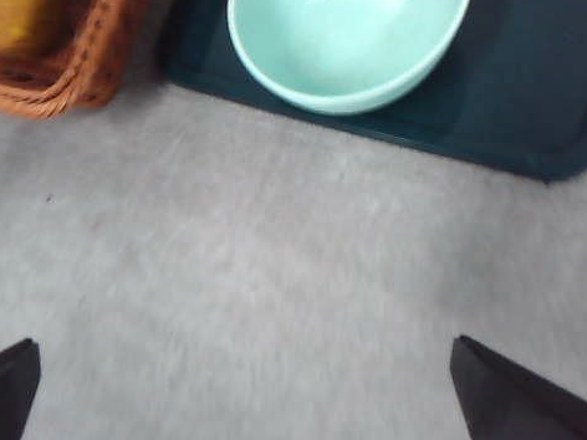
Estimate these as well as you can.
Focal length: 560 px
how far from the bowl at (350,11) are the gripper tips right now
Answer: Estimated at 0.264 metres.
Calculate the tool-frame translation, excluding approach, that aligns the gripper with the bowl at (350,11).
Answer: It's 0.061 metres to the right and 0.067 metres up in the gripper's frame.
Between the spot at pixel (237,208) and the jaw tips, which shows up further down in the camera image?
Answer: In the camera image, the jaw tips appear further down.
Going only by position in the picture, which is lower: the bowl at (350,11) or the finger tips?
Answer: In the picture, the finger tips appear lower than the bowl at (350,11).
